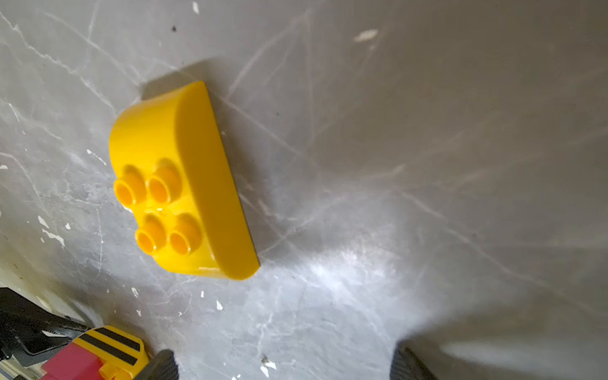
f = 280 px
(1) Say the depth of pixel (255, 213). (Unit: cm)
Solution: around 10.0 centimetres
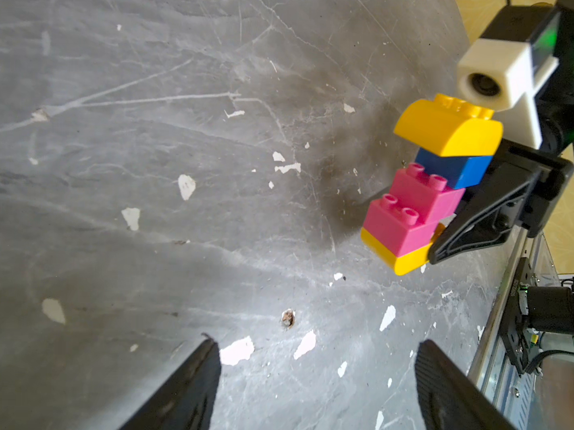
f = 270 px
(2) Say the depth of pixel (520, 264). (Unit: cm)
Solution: around 44.0 centimetres
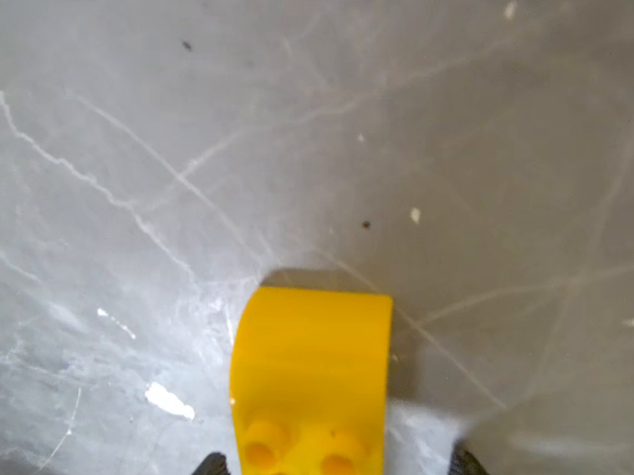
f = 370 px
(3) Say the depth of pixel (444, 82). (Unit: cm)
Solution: around 6.8 centimetres
